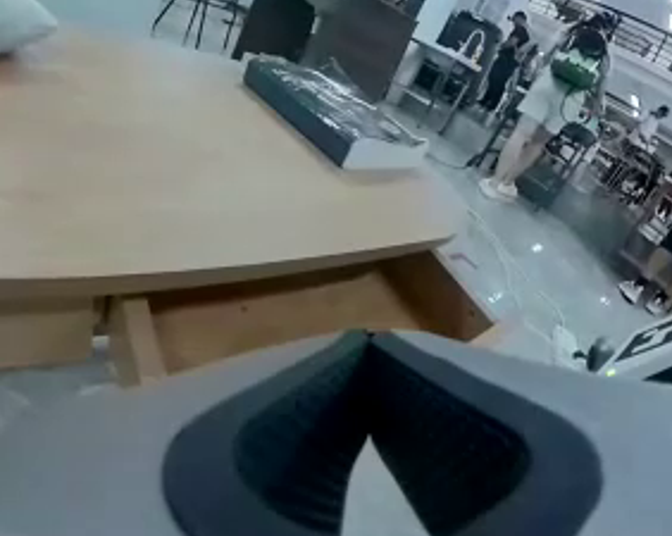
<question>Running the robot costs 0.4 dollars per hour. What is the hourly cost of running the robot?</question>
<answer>Running the robot costs 0.4 dollars per hour.</answer>
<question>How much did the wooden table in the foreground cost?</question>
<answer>The photo doesn't show what the table cost, so I can't tell.</answer>
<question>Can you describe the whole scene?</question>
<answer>A gripper points toward a light wooden table with an open, seemingly empty drawer, and a dark-topped object with a pale side rests on the tabletop. Behind it is a large indoor space with a shiny floor, where people stand among tables and other furniture.</answer>
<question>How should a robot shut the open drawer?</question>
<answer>Push its front gently and evenly inward.</answer>
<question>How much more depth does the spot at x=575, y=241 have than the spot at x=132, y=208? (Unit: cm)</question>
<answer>approximately 216 cm</answer>
